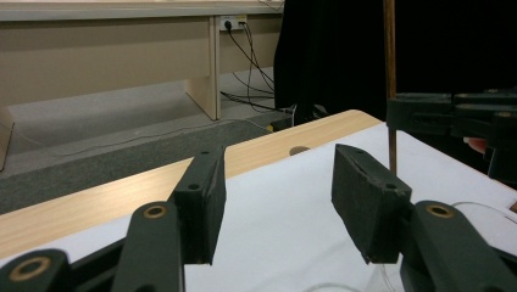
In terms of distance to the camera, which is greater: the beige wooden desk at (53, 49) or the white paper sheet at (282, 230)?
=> The beige wooden desk
